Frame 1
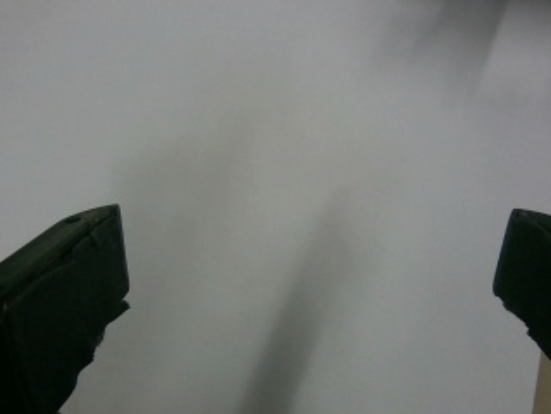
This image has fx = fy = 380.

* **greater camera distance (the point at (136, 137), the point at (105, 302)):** The point at (136, 137).
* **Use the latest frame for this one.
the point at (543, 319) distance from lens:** 3.0 inches.
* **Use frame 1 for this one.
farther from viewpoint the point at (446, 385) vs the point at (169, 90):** The point at (169, 90).
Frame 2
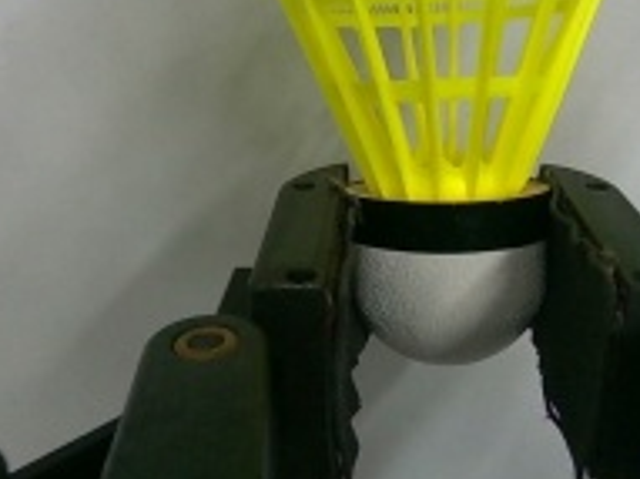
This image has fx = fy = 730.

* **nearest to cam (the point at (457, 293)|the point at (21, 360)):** The point at (457, 293).
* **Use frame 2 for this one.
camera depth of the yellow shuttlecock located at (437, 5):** 2.7 inches.
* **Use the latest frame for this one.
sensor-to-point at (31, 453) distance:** 5.5 inches.
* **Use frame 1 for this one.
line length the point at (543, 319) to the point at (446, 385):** 4.6 inches.
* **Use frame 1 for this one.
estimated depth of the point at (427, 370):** 6.9 inches.
